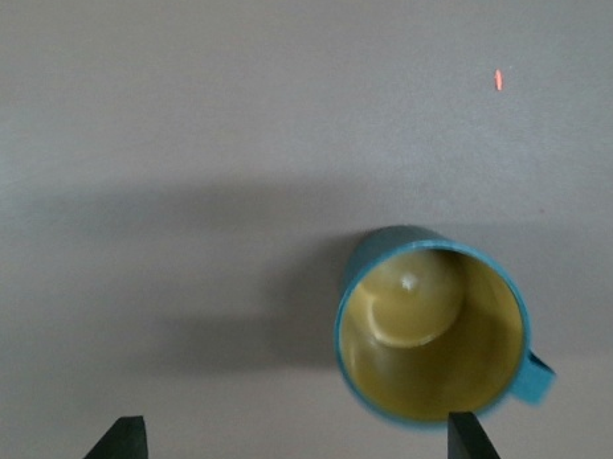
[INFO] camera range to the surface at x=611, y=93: 28.2 centimeters
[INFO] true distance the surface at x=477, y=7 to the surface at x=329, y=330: 20.5 centimeters
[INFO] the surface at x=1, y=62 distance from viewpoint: 30.8 centimeters
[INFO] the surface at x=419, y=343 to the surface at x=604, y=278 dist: 11.6 centimeters
